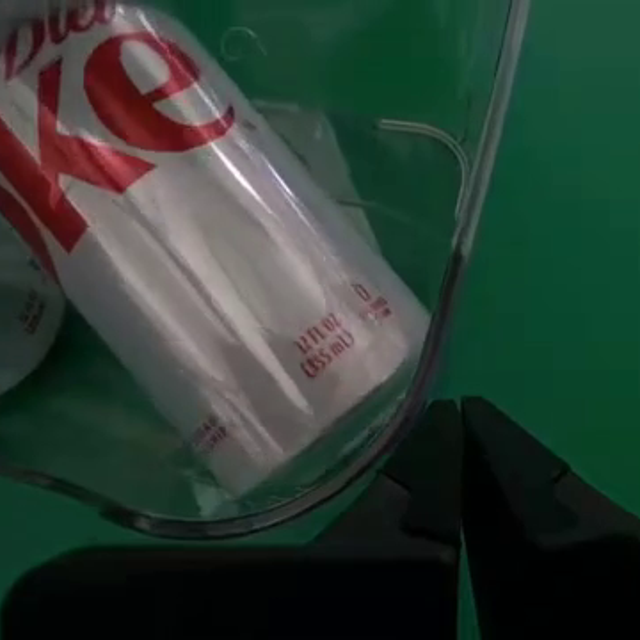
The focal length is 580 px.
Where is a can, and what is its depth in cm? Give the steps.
Pixel: (262, 320)
Endpoints: (69, 297), (271, 131)
Apparent span = sqrt((271 - 69)**2 + (297 - 131)**2) = 261 px
Actual span ~ 5.8 cm
Depth = focal length * actual span / apparent span = 580 * 5.8 / 261 = 12.9 cm
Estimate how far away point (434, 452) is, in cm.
8.0
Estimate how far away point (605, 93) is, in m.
0.228
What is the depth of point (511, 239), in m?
0.208
